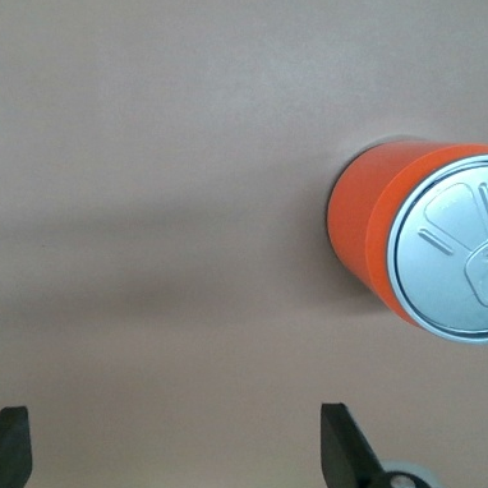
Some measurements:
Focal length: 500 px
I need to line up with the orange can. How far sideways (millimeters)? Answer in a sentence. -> The side-to-side move that centers the gripper on the orange can is 227 millimetres to the right.
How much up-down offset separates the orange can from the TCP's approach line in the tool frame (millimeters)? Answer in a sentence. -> In the wrist view, the vertical jog that puts the tool tip in line with the orange can is 27 millimetres up.
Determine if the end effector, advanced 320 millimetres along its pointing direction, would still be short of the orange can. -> No
